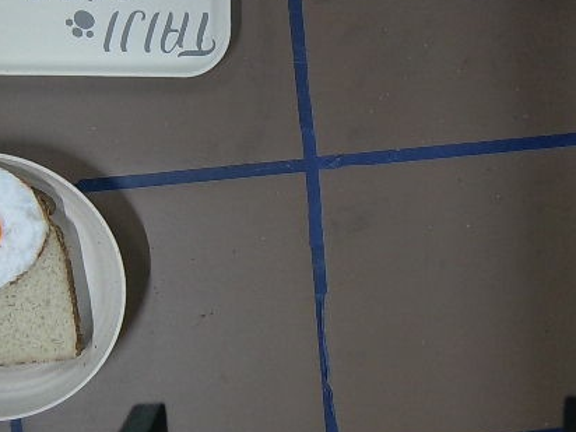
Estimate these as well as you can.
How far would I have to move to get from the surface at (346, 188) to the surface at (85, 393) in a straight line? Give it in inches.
~10.1 in.
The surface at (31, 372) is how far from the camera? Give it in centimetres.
~51.0 cm.
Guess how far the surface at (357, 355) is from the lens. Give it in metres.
~0.515 m.
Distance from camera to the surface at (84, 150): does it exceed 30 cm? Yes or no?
Yes.
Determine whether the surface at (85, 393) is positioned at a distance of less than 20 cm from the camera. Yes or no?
No.
